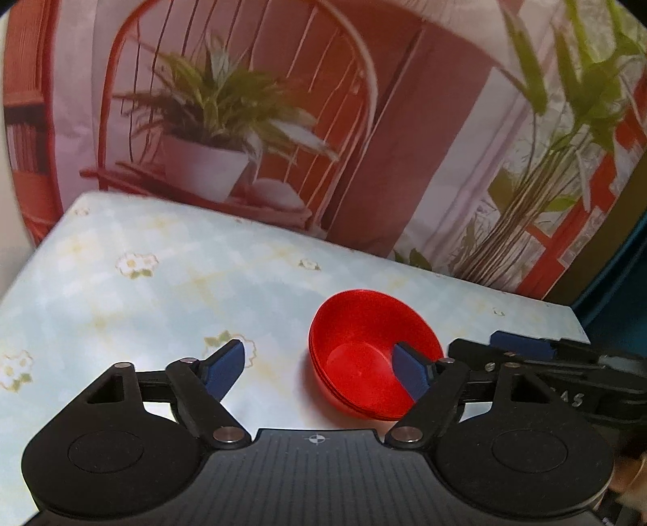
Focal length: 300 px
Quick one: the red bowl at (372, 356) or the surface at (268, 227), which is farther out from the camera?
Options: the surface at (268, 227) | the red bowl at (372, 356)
the surface at (268, 227)
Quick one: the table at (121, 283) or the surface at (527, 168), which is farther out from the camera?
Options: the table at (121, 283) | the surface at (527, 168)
the surface at (527, 168)
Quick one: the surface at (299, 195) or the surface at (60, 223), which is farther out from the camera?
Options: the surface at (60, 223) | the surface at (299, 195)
the surface at (299, 195)
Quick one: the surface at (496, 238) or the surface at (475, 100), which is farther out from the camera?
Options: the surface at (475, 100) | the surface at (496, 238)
the surface at (496, 238)
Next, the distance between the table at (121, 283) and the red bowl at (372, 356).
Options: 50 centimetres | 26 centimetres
26 centimetres
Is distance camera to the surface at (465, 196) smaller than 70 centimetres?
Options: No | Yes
Yes
